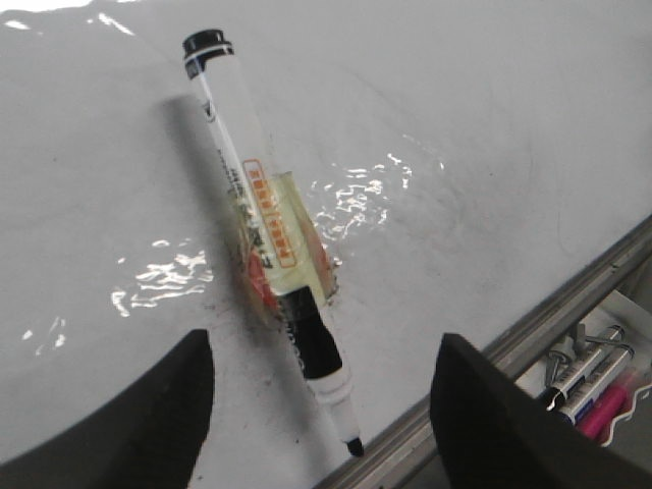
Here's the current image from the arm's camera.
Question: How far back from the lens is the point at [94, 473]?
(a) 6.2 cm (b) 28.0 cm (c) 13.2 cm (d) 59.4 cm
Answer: (a) 6.2 cm

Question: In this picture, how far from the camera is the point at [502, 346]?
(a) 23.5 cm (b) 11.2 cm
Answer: (a) 23.5 cm

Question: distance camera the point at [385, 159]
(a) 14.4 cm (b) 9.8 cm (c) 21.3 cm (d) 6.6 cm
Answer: (c) 21.3 cm

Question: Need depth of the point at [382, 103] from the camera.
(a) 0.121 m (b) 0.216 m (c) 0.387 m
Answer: (b) 0.216 m

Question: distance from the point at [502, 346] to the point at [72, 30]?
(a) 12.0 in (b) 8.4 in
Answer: (b) 8.4 in

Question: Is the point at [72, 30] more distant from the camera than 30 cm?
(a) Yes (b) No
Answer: (b) No

